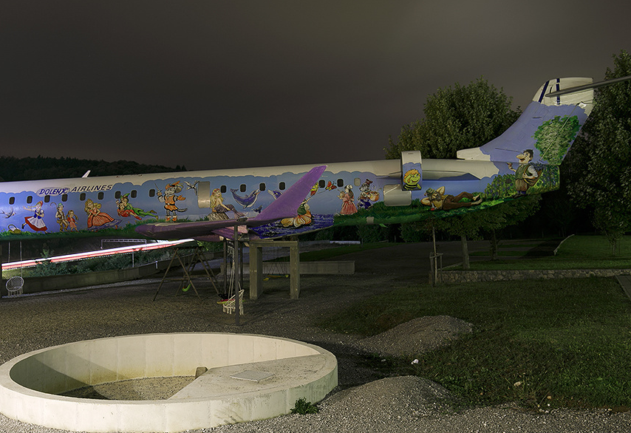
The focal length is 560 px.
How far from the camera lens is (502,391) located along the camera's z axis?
8581 millimetres

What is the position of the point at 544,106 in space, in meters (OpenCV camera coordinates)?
(8.71, -4.20, 22.06)

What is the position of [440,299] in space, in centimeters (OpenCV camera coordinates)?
(379, 255, 1757)

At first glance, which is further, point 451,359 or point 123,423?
point 451,359

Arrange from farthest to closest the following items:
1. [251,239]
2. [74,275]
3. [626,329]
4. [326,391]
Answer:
[74,275] → [251,239] → [626,329] → [326,391]

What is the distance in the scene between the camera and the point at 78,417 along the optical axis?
22.1 feet

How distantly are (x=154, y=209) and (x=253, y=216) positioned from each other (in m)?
4.06

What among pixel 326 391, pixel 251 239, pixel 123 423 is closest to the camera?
pixel 123 423

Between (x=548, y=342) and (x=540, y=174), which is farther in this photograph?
(x=540, y=174)

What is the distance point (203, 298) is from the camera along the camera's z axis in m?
20.8

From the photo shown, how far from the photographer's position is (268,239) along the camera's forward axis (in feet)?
68.9

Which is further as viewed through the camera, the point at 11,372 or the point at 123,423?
the point at 11,372

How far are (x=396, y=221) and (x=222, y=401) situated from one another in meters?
16.1

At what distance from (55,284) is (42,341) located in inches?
599

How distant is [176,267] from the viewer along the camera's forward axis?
37.2m

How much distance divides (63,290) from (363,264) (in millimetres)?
17385

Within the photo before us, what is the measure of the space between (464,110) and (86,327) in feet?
66.7

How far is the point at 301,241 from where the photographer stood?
64.4 metres

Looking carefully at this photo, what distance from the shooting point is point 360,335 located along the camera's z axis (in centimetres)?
1396

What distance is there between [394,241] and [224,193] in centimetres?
4035

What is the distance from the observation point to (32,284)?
25870 millimetres

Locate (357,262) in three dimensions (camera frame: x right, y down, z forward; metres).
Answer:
(2.59, 2.91, 35.67)

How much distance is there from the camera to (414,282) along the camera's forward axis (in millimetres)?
24480
